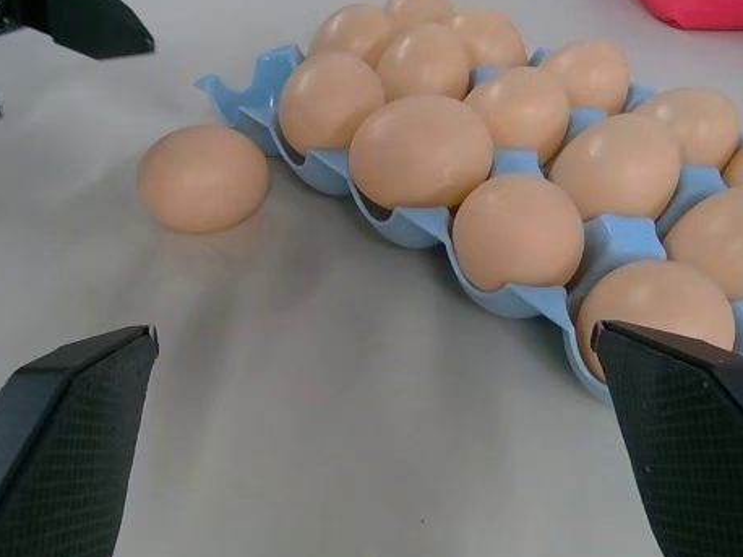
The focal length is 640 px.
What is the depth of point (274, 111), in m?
0.272
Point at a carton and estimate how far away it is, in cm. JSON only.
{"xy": [261, 82], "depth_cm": 30.8}
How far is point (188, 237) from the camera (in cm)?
25.9
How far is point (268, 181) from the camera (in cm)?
26.2
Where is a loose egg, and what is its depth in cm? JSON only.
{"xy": [205, 177], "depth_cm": 24.2}
